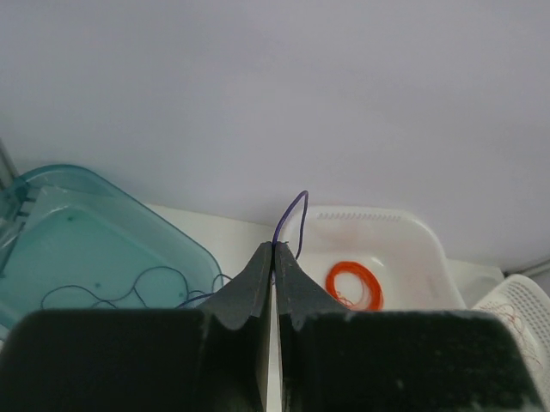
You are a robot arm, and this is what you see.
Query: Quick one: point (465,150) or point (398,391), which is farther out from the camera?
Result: Point (465,150).
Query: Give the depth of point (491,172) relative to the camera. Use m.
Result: 0.53 m.
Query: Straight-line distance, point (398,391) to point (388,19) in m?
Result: 0.38 m.
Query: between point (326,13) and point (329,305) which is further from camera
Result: Point (326,13).
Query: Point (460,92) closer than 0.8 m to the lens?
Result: Yes.
